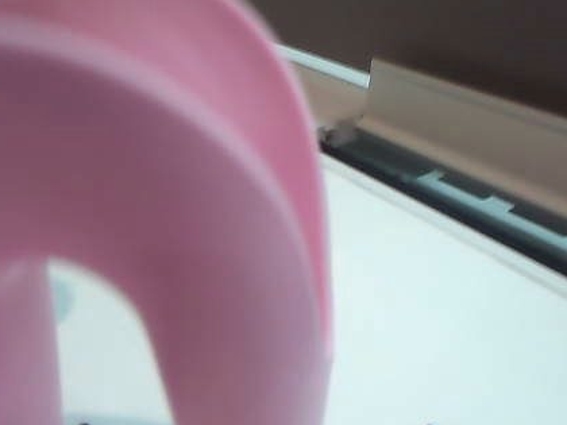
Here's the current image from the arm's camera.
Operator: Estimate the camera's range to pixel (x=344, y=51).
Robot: 27.0 in
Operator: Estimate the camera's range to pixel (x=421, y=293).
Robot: 14.4 in
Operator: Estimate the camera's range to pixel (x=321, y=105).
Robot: 25.5 in
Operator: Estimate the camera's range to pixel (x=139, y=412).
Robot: 11.9 in
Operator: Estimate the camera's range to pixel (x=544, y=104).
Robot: 19.6 in
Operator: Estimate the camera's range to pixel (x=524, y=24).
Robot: 19.2 in
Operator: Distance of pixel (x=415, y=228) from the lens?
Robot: 16.8 in
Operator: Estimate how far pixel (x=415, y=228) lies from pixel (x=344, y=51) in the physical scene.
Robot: 12.7 in
